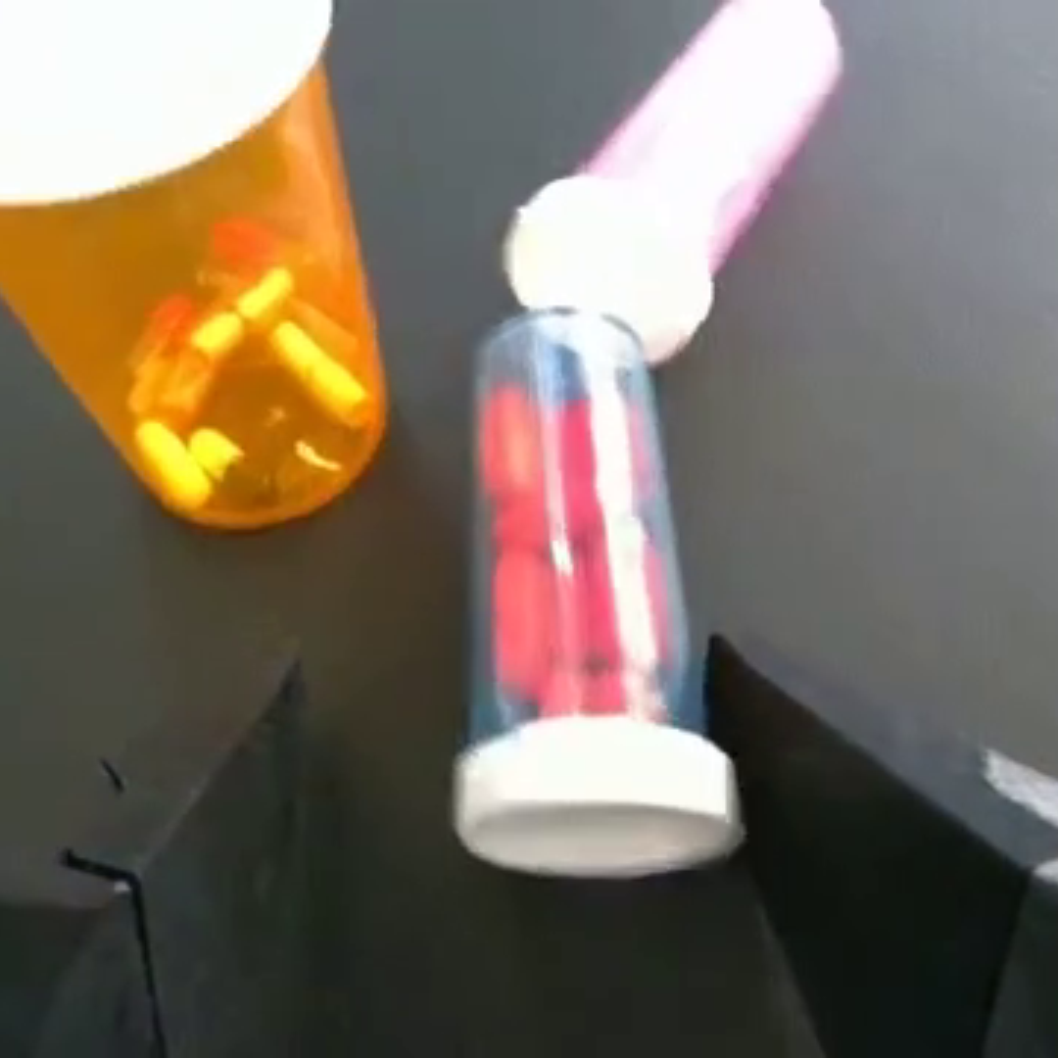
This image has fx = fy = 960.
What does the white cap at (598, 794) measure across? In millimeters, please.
About 25 mm.

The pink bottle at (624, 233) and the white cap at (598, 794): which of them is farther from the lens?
Probably the pink bottle.

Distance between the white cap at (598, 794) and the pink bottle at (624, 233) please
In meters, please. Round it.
Looks like 0.07 m.

